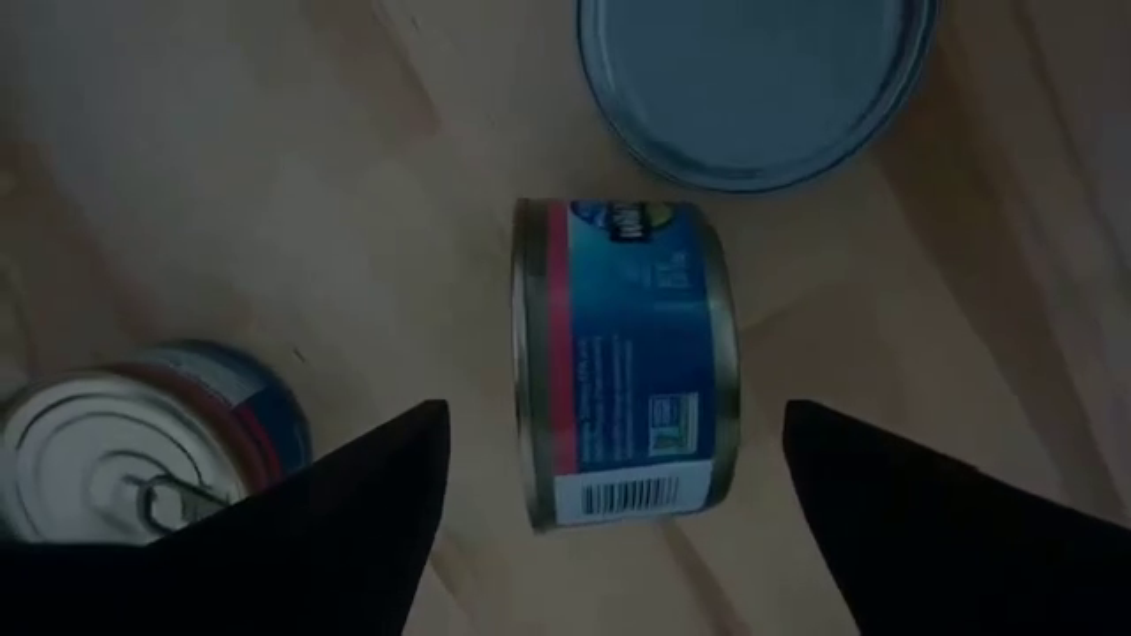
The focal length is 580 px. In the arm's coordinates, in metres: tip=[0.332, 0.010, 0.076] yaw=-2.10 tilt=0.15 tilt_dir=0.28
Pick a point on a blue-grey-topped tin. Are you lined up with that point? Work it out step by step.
Blue-grey-topped tin: at (748, 87)
Going straight down, the gripper lands at: (625, 418)
Gap right in the image ~ 0.027 m
Gap up in the image ~ 0.065 m
Image right, in the arm's axes = (cos(yaw), sin(yaw)) = (cos(-2.10), sin(-2.10)) = (-0.505, -0.863)
Image up, in the arm's axes = (-sin(yaw), cos(yaw)) = (0.863, -0.505)
Move = gap right * image right + gap up * image up = 0.027 * (-0.505, -0.863) + 0.065 * (0.863, -0.505) = (0.042, -0.056) m
Target = tip + move = (0.332, 0.010) + (0.042, -0.056) = (0.374, -0.046) m
Length of the move = sqrt(0.042**2 + (-0.056)**2) = 0.070 m
Lined up (within 0.02 m)? 0.070 >= 0.02, so no
